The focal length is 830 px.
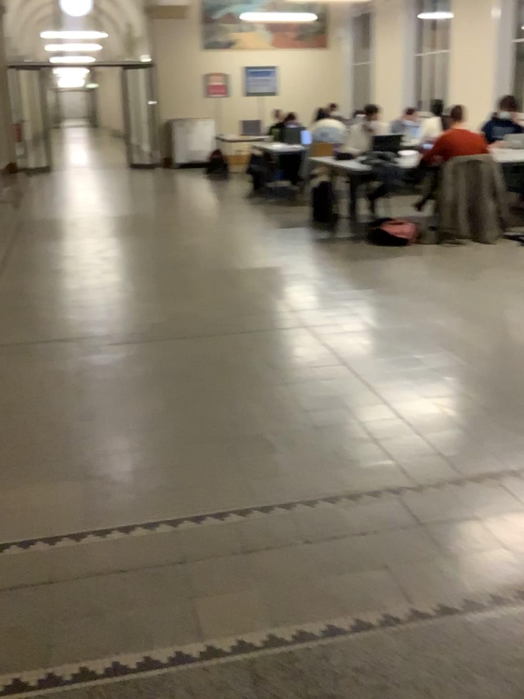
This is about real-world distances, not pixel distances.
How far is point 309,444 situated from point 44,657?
1.54 metres

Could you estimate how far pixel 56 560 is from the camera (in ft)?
8.73

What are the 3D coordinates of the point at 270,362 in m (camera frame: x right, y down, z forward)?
(0.05, 0.07, 4.52)

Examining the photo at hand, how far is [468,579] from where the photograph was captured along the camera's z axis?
8.22ft

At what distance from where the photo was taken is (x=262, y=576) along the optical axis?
8.36 feet

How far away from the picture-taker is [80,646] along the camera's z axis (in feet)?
7.38

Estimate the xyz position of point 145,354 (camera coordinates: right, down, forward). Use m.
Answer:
(-0.65, 0.03, 4.65)

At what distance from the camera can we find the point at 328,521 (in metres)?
2.87

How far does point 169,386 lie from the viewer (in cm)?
417

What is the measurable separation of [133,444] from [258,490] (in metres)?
0.67

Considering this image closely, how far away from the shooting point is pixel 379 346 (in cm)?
474

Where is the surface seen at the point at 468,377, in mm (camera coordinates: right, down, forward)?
(1045, 144, 4210)

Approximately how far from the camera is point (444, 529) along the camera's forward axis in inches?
110

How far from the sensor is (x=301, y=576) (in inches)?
100
